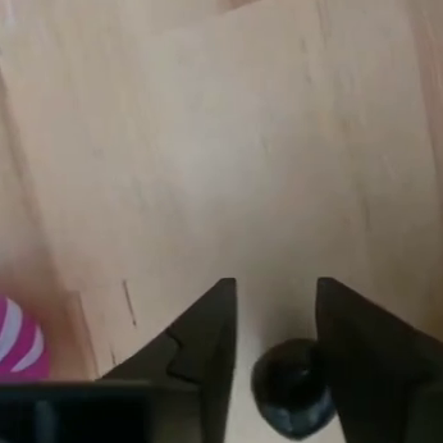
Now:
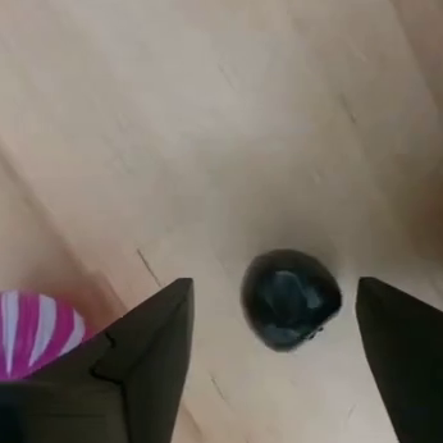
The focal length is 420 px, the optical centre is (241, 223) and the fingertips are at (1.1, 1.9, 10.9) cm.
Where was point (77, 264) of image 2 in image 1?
[55, 279]
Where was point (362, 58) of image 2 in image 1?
[391, 174]
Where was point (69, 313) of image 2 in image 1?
[33, 328]
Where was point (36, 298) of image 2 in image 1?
[4, 303]
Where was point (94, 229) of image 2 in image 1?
[85, 249]
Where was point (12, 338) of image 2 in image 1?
out of view
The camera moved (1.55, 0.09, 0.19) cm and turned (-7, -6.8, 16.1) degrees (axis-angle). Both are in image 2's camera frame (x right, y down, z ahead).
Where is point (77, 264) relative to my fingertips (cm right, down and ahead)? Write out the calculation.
Same point in image 1: (55, 279)
Lens distortion: small
Corrected for the turn = (55, 279) rotated by (7, 6.8, -16.1) degrees = (128, 267)
Disparity in x = 128 − 77 = 51 px
Pixels from centre = 128 − 241 = -113 px
Depth = (focal length × move right − pixels from centre × move ahead) ÷ disparity = (420 × 1.55 − (-113) × 0.19) ÷ 51 = (651 − (-21.47)) ÷ 51 = 672.47 ÷ 51 = 13.2 cm
Right of the camera = (x − centre x) × depth ÷ focal length = (77 − 241) × 13.2 ÷ 420 = -5.2 cm
Down from the camera = (y − centre y) × depth ÷ focal length = (264 − 223) × 13.2 ÷ 420 = 1.3 cm
From the fingertips = (right, down, depth) − fingertips = (-5.2, 1.3, 13.2) − (1.1, 1.9, 10.9) = (-6.3, -0.6, 2.3) cm
Between the fingers? no
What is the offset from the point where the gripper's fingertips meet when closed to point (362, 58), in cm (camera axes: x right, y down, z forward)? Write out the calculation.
Same point in image 1: (391, 174)
Lens distortion: small
Corrected for the turn = (391, 174) rotated by (7, 6.8, -16.1) degrees = (426, 67)
Disparity in x = 426 − 362 = 64 px
Pixels from centre = 426 − 241 = 185 px
Depth = (focal length × move right − pixels from centre × move ahead) ÷ disparity = (420 × 1.55 − 185 × 0.19) ÷ 64 = (651 − 35.15) ÷ 64 = 615.85 ÷ 64 = 9.6 cm
Right of the camera = (x − centre x) × depth ÷ focal length = (362 − 241) × 9.6 ÷ 420 = 2.8 cm
Down from the camera = (y − centre y) × depth ÷ focal length = (58 − 223) × 9.6 ÷ 420 = -3.8 cm
From the fingertips = (right, down, depth) − fingertips = (2.8, -3.8, 9.6) − (1.1, 1.9, 10.9) = (1.7, -5.7, -1.3) cm
Between the fingers? no
